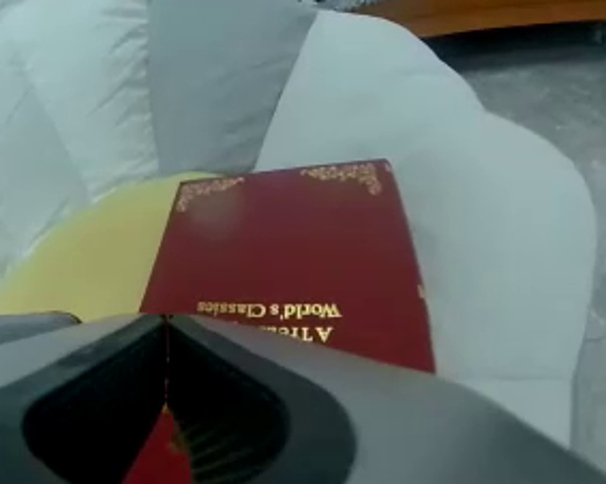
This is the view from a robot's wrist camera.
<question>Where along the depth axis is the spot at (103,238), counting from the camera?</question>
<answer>32.0 centimeters</answer>
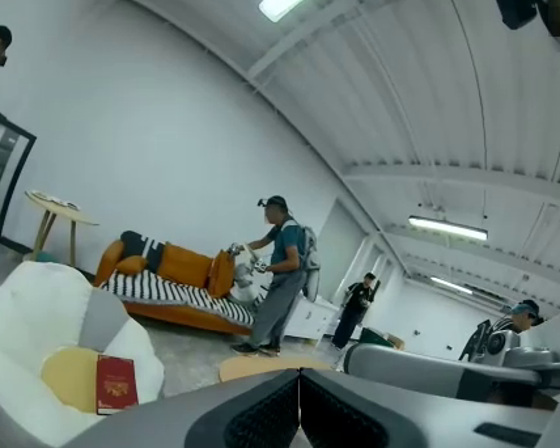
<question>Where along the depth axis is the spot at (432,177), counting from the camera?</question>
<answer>196.3 centimeters</answer>
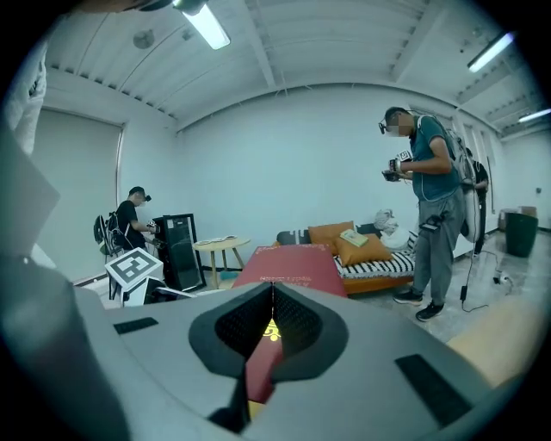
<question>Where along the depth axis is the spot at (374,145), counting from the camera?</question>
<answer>137.6 centimeters</answer>
